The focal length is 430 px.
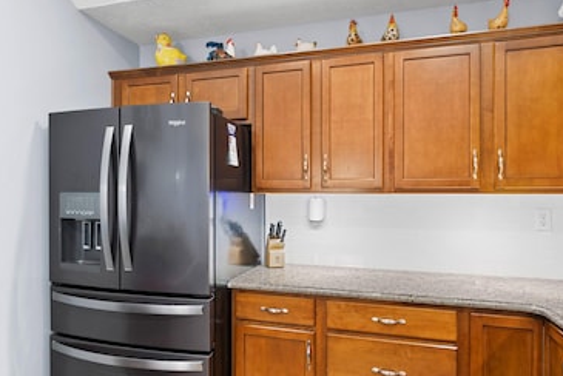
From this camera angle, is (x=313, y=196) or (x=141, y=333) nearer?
(x=141, y=333)

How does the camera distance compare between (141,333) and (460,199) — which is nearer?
(141,333)

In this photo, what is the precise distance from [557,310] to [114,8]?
2695 millimetres

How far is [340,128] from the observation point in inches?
95.4

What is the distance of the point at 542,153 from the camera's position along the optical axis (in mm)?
2171

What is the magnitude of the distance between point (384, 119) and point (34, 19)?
1901mm

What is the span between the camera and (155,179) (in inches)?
80.9

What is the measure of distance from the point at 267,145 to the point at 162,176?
2.32 feet

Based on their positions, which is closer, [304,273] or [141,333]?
[141,333]

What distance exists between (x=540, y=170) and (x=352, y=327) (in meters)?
1.19

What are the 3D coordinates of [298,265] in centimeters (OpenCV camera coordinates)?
(10, 50, 271)

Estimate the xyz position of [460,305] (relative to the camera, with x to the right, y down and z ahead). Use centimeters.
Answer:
(77, 52, 188)

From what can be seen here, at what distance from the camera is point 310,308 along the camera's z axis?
2070mm

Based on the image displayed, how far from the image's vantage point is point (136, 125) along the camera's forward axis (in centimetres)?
209

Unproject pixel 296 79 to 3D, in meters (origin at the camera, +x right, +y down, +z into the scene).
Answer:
(0.08, -0.60, 2.50)

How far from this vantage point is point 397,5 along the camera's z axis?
258 cm

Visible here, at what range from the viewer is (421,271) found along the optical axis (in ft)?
8.25

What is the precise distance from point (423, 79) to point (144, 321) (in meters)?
1.86

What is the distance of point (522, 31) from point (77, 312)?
2.59m

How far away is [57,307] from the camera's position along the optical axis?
2.18 metres

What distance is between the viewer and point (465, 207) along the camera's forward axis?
250cm
